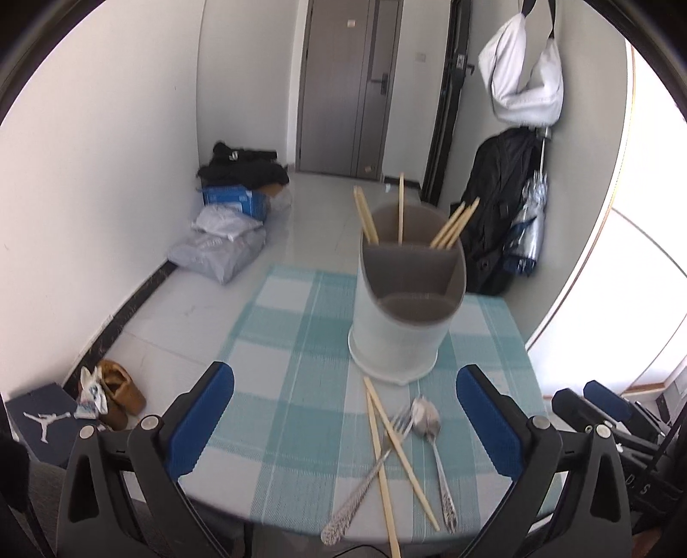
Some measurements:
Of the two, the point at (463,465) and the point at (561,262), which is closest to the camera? point at (463,465)
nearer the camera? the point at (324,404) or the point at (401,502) point at (401,502)
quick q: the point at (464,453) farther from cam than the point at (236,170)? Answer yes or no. no
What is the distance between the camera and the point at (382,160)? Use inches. 89.5
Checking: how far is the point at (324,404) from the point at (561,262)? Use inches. 19.0
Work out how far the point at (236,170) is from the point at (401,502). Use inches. 51.1
